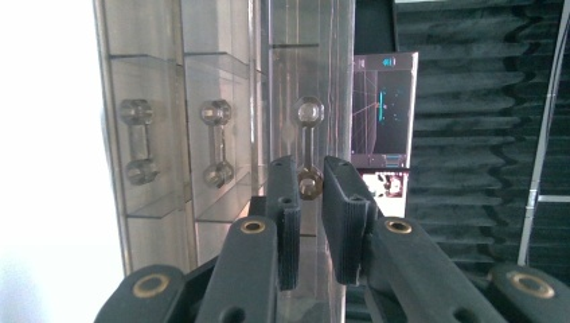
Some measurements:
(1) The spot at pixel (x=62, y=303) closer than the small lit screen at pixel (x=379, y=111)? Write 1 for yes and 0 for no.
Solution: 1
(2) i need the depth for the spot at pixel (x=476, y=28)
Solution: 1.75m
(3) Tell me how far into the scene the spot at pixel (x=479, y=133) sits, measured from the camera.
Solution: 1.87m
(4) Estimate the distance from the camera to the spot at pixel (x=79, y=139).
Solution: 0.12m
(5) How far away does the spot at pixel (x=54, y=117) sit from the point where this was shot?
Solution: 0.11m
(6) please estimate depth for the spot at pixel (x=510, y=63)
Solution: 1.76m
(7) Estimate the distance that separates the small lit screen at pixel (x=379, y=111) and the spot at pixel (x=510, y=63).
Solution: 0.94m
